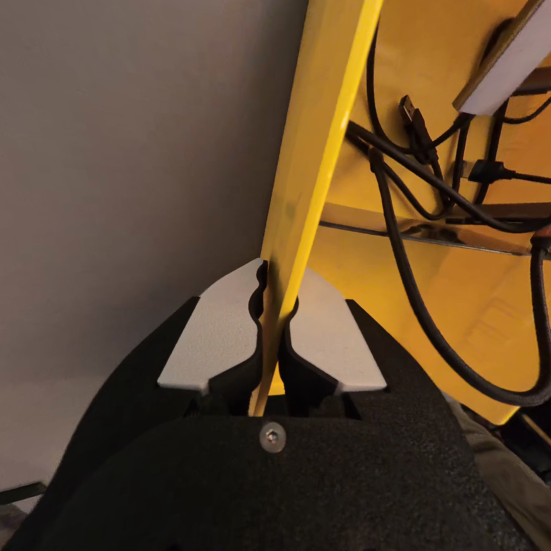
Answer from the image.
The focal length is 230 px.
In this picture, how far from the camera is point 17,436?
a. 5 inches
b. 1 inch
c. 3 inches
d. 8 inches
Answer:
d
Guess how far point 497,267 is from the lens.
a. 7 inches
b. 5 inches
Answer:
a
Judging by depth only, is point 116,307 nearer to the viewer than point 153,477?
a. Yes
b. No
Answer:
b
